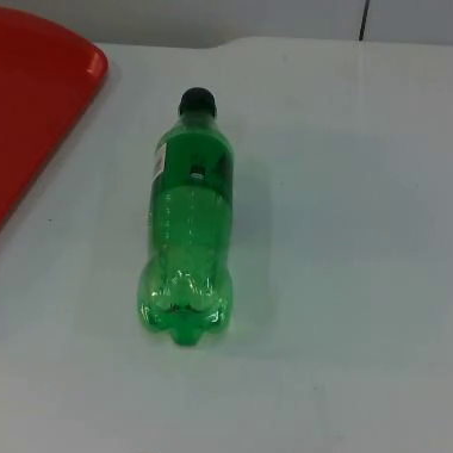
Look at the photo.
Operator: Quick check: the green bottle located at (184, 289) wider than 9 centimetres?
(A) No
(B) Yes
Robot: (A)
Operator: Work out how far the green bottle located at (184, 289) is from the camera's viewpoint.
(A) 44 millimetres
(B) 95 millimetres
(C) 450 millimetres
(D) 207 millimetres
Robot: (C)
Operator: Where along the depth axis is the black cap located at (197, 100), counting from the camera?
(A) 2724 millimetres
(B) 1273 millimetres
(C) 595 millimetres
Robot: (C)
